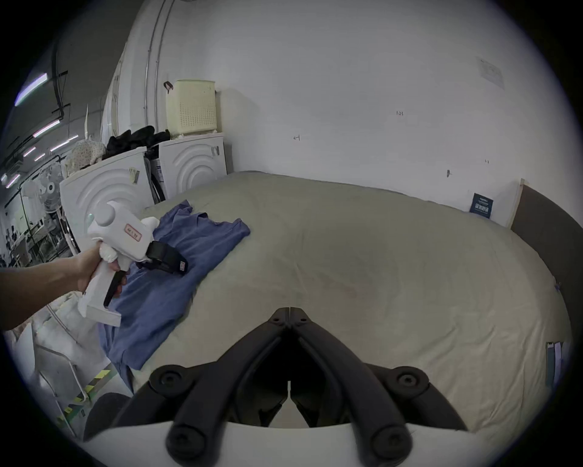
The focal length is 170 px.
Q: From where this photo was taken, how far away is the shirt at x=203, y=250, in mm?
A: I'd say 387mm.
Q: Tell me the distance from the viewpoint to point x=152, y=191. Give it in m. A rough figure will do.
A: Somewhere near 0.80m.
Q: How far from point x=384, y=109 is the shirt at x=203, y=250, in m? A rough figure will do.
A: Roughly 1.09m.
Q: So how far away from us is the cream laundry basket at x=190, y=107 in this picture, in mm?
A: That's 925mm.
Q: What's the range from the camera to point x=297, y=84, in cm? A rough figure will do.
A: Roughly 85cm from the viewpoint.
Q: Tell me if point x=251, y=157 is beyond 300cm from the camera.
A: No
